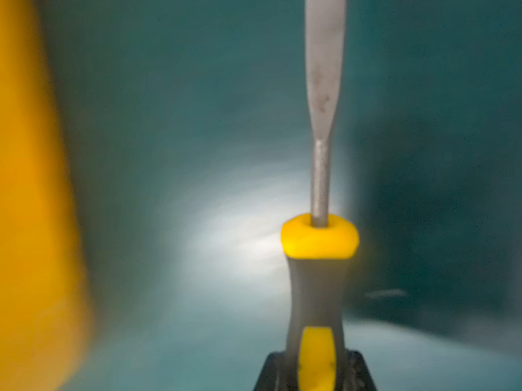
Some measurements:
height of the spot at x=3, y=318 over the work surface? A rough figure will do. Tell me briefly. Relative to the work surface, the height of the spot at x=3, y=318 is 4 cm.
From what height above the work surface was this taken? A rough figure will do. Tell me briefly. The lens's height over the work surface is 10 cm.
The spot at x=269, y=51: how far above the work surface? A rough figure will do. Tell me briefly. Relative to the work surface, the height of the spot at x=269, y=51 is 0 cm.
